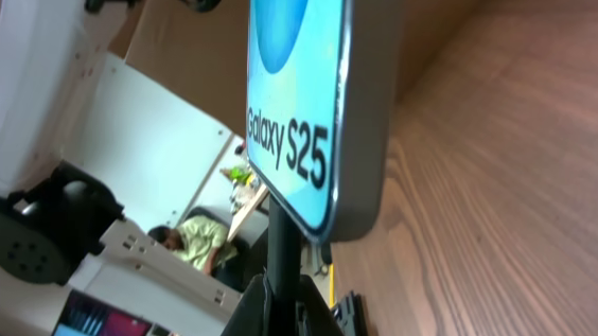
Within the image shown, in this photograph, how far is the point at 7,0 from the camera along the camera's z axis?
0.205m

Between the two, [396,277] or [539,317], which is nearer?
[539,317]

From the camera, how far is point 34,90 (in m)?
0.234

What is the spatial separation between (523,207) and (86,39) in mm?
429

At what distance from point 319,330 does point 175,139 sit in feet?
7.675

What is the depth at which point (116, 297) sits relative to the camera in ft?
1.020

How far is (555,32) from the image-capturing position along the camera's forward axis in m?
0.465

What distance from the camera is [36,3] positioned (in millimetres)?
207

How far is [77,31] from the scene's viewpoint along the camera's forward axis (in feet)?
0.729

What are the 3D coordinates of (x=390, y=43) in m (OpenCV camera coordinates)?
(0.011, -0.015, 0.043)

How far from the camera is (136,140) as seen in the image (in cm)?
221.5

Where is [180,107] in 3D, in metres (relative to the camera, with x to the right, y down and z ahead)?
(-0.766, -0.392, 2.188)

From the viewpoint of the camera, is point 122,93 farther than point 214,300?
Yes

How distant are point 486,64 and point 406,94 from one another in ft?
0.713

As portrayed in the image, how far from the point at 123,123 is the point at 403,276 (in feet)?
7.130

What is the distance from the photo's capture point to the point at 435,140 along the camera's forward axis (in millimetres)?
578

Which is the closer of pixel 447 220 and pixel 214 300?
pixel 214 300

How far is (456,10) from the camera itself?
0.694 m

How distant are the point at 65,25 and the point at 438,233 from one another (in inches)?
17.77

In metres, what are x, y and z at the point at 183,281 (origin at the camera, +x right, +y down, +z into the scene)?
(-0.115, 0.113, 0.339)

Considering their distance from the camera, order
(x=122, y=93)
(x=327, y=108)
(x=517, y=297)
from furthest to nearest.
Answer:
(x=122, y=93) > (x=517, y=297) > (x=327, y=108)

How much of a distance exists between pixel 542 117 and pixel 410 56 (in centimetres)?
37.5

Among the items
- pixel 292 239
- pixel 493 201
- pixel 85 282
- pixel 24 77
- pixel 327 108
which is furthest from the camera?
pixel 493 201
